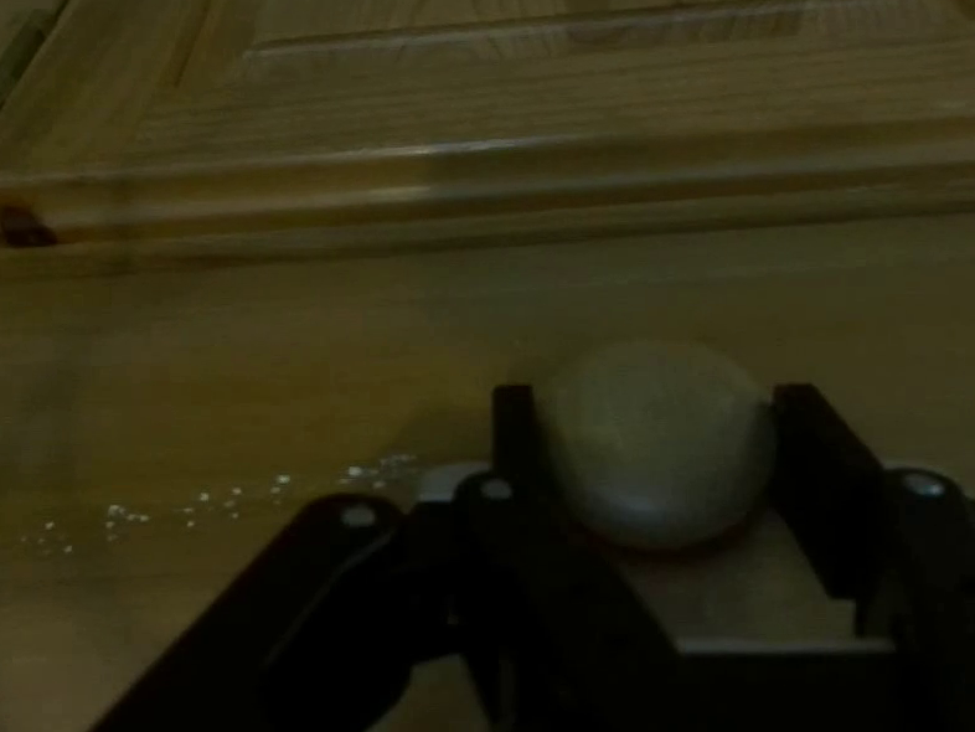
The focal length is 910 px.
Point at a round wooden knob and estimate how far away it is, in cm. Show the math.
Position in the image: (651, 407)
Edges: (640, 342), (684, 546)
Span in pixels = sqrt((684 - 640)^2 + (546 - 342)^2) = 209 px
Physical span ≈ 4.0 cm
Distance from the camera = focal length * physical span / span in pixels = 910 * 4.0 / 209 = 17.4 cm
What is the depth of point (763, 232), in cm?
22.8
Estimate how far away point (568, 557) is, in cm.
10.2
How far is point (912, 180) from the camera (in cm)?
23.1
